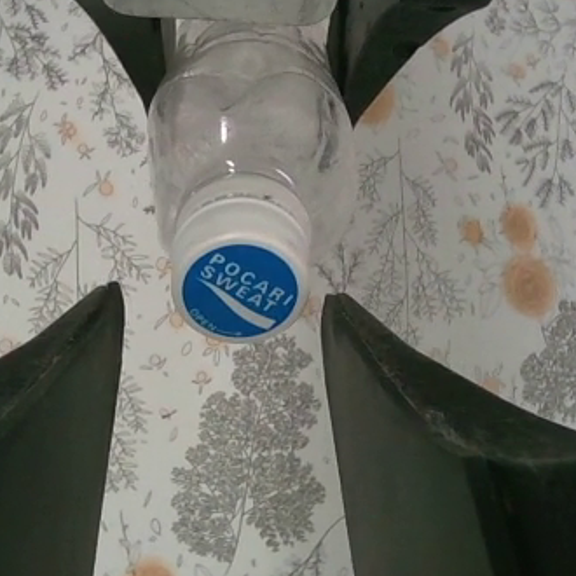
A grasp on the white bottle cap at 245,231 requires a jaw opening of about 2.9 centimetres.
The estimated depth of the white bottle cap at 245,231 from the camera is 14.5 centimetres.
